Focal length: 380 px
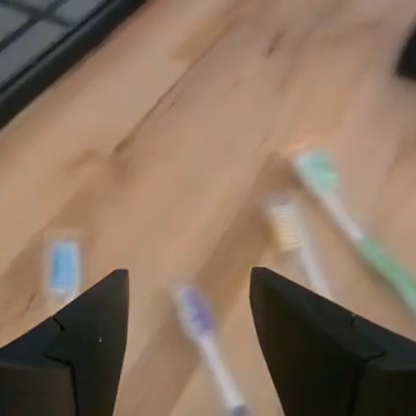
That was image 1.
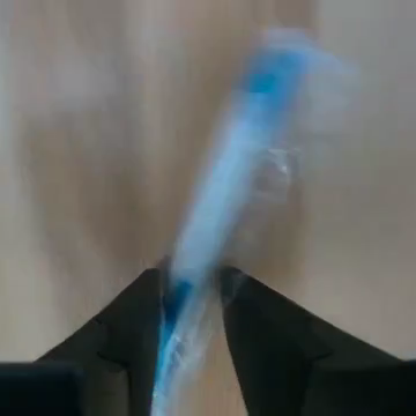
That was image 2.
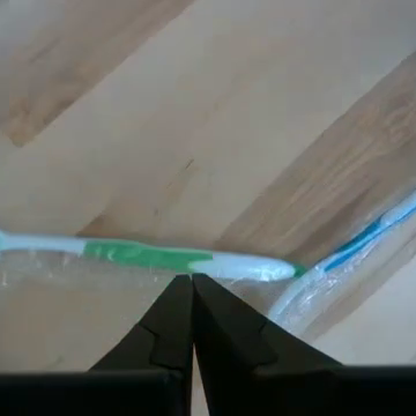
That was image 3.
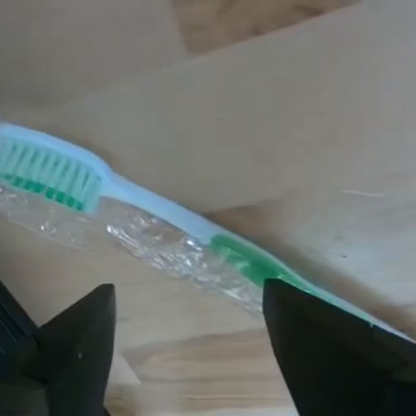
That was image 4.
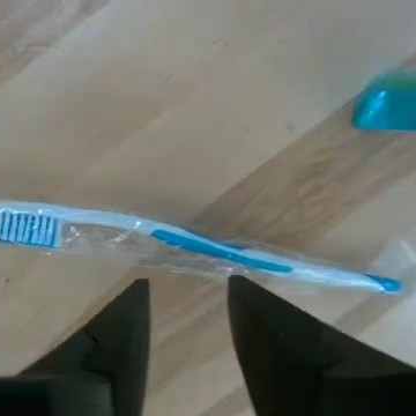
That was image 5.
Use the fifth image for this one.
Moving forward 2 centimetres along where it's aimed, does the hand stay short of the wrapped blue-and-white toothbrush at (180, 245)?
yep
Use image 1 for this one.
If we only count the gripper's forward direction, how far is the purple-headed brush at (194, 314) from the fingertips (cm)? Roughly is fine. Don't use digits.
eight centimetres
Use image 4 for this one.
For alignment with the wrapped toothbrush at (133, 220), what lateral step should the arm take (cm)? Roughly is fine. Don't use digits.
left two centimetres
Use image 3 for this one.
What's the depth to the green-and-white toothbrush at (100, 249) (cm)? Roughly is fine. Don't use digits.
seventeen centimetres
